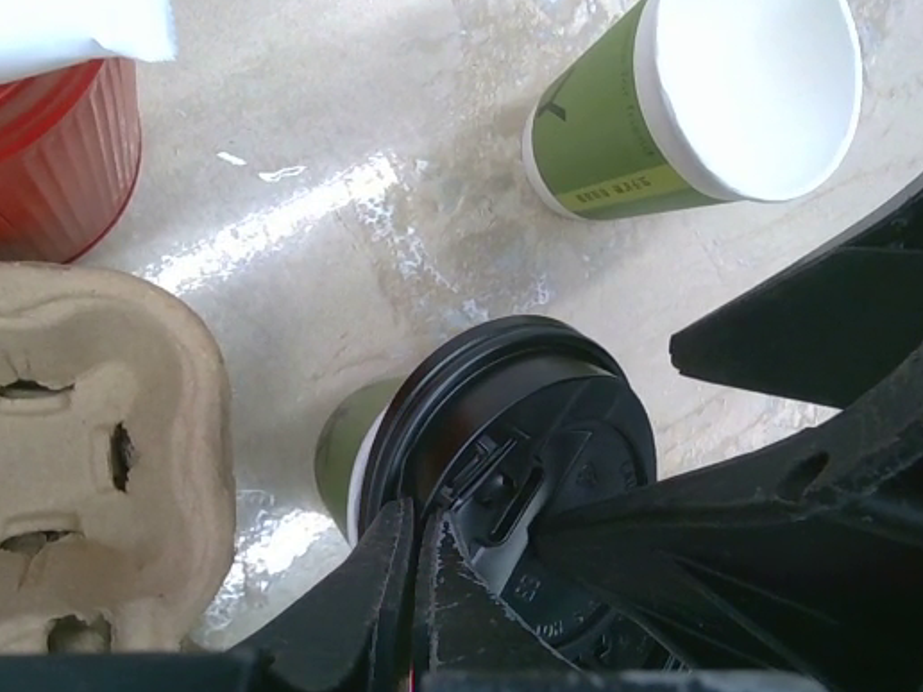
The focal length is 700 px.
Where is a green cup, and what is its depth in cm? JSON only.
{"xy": [719, 95], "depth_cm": 21.5}
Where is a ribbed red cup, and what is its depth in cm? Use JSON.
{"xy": [24, 176], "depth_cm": 13.7}
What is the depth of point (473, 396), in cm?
15.4
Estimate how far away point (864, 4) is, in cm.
39.5
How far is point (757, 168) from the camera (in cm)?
22.1
